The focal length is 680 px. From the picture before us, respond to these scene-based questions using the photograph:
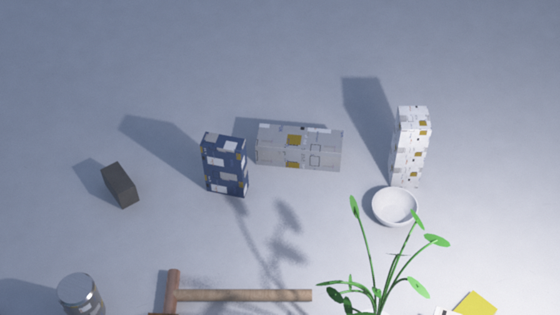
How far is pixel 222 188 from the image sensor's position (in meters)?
1.556

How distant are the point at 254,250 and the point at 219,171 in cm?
19.3

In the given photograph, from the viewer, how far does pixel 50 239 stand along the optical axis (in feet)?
4.922

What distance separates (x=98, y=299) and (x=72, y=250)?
7.72 inches

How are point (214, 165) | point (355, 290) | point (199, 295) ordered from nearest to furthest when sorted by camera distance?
1. point (355, 290)
2. point (199, 295)
3. point (214, 165)

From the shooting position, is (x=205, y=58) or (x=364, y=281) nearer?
(x=364, y=281)

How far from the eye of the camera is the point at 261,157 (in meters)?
1.606

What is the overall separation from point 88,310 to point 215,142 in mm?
429

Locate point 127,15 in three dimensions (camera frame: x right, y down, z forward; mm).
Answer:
(-452, -421, 1999)

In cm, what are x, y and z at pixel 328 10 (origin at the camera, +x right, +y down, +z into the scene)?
(14.4, -43.7, 200.5)

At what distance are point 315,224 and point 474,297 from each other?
370 millimetres

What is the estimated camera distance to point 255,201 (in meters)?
1.561

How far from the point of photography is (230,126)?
5.615 feet

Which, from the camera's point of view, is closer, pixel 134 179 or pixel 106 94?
pixel 134 179

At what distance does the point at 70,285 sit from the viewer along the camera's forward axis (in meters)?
1.302

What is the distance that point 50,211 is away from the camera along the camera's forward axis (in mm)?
1549

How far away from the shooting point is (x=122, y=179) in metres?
1.534
